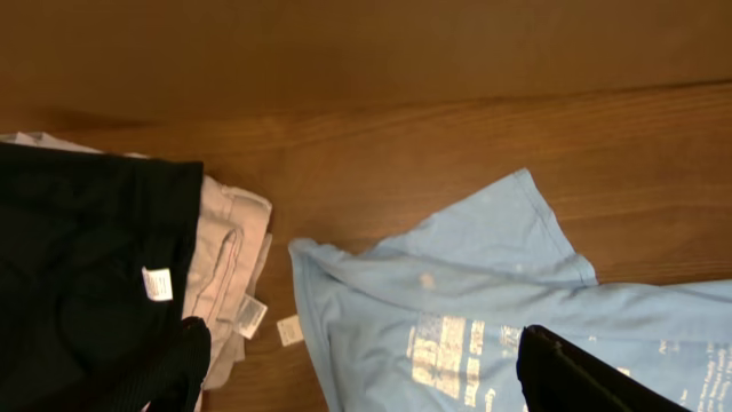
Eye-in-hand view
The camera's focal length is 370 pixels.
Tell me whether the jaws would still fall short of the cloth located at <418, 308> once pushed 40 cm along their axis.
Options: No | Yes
No
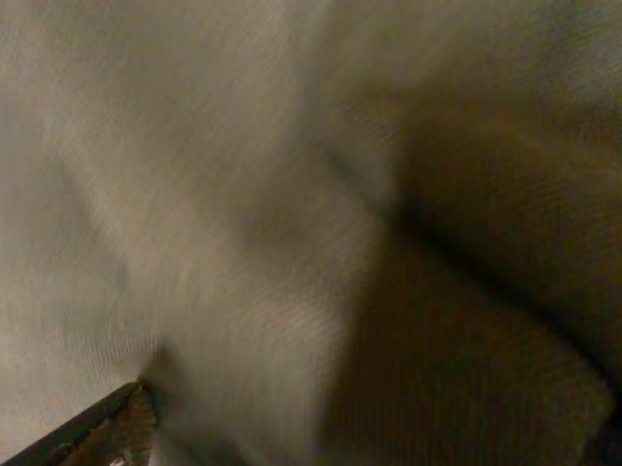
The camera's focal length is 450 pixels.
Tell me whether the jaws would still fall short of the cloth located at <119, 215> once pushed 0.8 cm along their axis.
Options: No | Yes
Yes
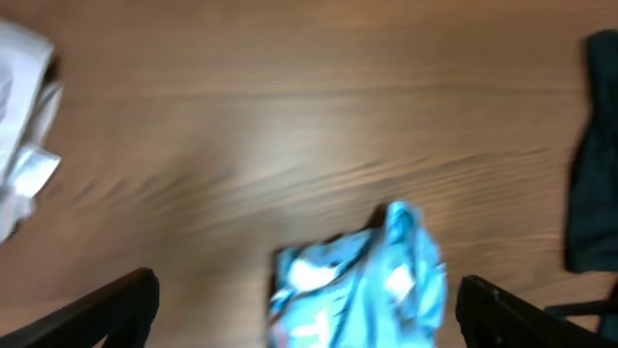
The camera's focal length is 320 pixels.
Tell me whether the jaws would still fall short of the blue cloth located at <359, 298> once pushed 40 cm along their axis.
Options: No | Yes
No
